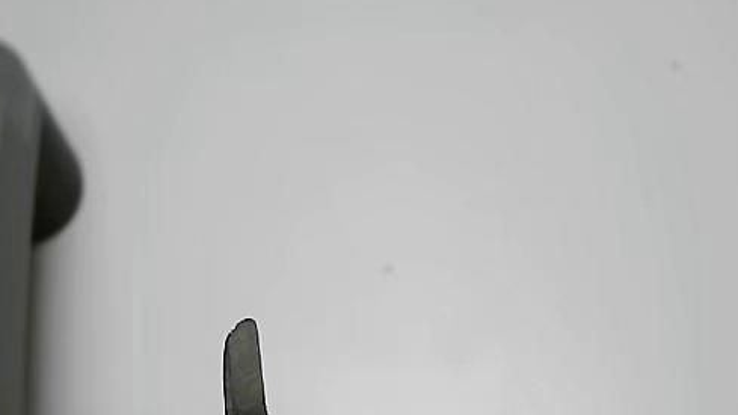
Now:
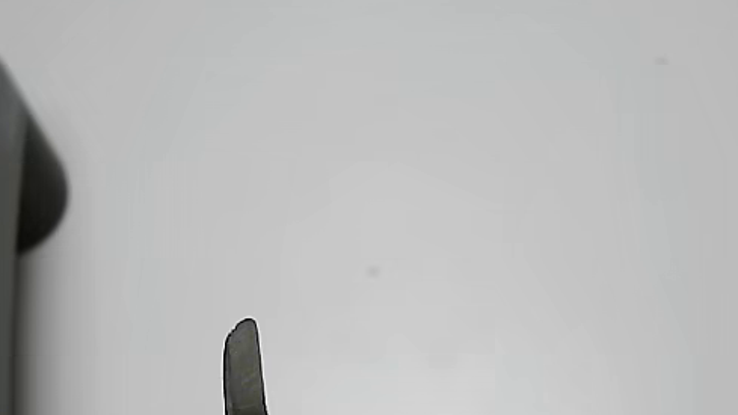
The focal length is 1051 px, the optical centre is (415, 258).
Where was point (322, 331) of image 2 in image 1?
[336, 329]
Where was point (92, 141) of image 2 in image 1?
[108, 135]
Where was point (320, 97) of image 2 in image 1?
[337, 96]
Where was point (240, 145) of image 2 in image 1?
[256, 142]
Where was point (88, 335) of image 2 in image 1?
[101, 330]
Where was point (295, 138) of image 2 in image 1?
[311, 136]
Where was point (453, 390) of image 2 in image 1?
[466, 389]
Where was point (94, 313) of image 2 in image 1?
[107, 307]
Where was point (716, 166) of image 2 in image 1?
[729, 171]
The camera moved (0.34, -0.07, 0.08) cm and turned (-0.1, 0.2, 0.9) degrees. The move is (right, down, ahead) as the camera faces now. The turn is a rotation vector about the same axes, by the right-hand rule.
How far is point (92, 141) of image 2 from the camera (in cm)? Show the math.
In image 1: (108, 135)
Lens distortion: too large to triangulate
Estimated depth ≈ 33.7 cm
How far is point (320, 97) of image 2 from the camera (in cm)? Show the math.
In image 1: (337, 96)
Lens distortion: small
Without the rotation = (337, 96) rotated by (0.1, -0.2, -0.9) degrees = (331, 95)
Parallax in x = 331 − 320 = 11 px
Pixels from centre = 331 − 415 = -84 px
Depth = (focal length × move right − pixels from centre × move ahead) ÷ parallax = (1051 × 0.34 − (-84) × 0.08) ÷ 11 = (357.34 − (-6.72)) ÷ 11 = 364.06 ÷ 11 = 33.1 cm
